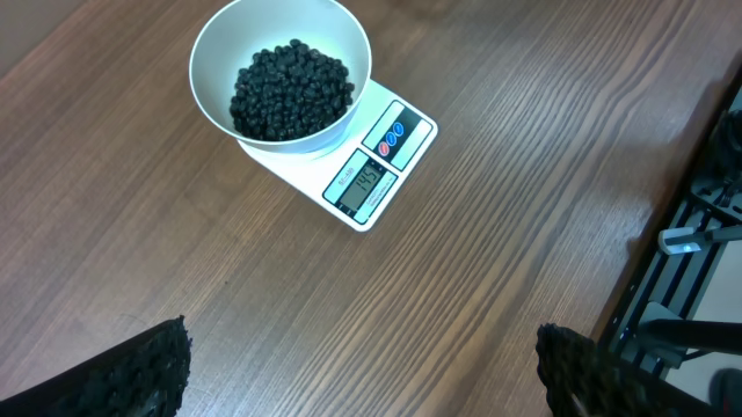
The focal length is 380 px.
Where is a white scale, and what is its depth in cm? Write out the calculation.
Pixel: (351, 174)
Endpoints: (302, 191), (377, 84)
Span in pixels = √((377 − 302)² + (191 − 84)²) = 131 px
Actual span ≈ 15.0 cm
Depth = focal length × actual span / span in pixels = 380 × 15.0 / 131 = 43.5 cm
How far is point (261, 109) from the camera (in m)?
0.383
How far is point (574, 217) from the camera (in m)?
0.420
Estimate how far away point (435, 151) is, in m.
0.436
